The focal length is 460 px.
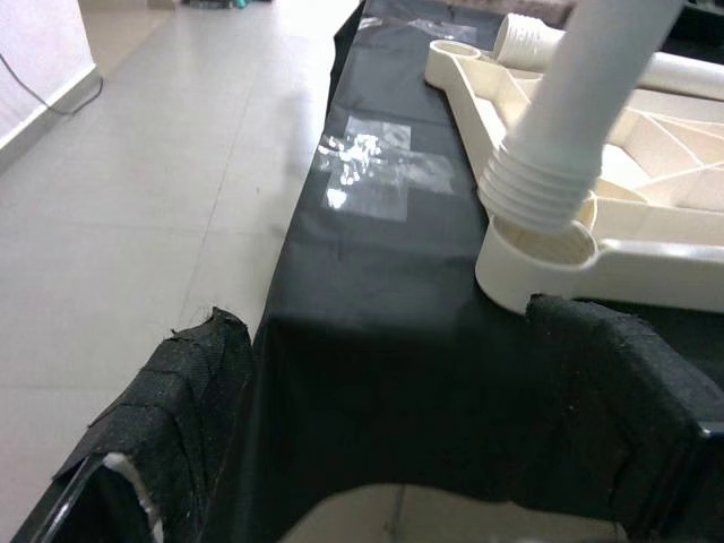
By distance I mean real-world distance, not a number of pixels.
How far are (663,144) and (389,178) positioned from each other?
255mm

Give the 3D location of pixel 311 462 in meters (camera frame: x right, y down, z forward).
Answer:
(-0.028, 0.100, 0.242)

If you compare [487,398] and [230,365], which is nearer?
[230,365]

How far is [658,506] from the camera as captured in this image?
0.062 meters

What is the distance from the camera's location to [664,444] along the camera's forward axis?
0.061 meters

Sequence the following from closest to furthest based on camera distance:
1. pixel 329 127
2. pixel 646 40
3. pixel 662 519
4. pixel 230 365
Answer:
pixel 662 519 < pixel 230 365 < pixel 646 40 < pixel 329 127

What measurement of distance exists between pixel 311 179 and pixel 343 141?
0.067m

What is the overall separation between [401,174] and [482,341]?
6.26 inches

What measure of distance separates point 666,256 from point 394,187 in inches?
6.73

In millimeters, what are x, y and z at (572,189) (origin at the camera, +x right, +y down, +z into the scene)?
(93, -37, 206)

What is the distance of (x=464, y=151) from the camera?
0.383 meters

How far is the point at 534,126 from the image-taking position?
0.203 m

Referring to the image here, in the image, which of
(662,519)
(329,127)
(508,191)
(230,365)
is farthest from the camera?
(329,127)

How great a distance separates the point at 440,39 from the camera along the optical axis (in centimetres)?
64.0

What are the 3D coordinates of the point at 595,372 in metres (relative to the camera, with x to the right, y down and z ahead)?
(0.040, 0.017, 0.079)

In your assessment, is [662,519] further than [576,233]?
No

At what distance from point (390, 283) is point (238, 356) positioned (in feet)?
0.517

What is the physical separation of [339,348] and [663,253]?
161mm

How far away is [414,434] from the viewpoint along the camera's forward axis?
0.236 m

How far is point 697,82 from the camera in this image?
1.511ft

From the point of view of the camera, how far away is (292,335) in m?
0.217

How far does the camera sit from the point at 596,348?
7.9cm

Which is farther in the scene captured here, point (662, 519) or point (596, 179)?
point (596, 179)
